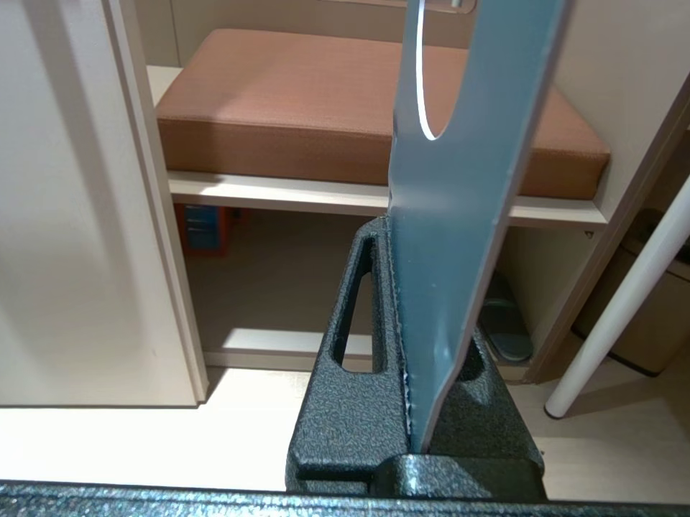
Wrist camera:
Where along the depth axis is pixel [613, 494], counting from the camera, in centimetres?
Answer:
81.4
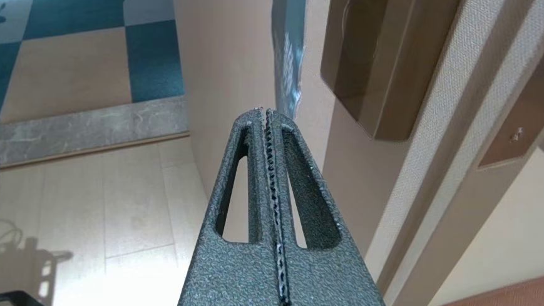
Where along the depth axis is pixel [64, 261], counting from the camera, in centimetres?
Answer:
108.5
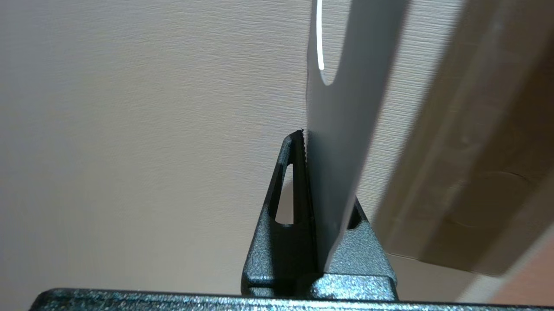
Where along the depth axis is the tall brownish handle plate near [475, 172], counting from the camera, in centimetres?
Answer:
12.5
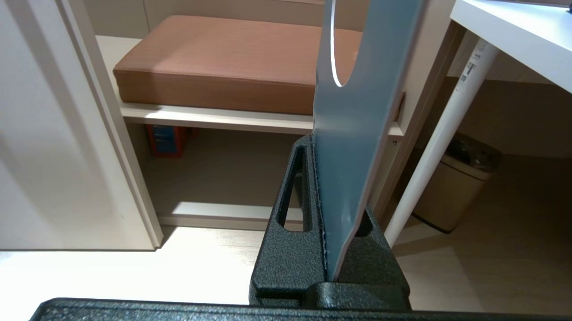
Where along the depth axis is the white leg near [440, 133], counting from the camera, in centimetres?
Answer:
60.4
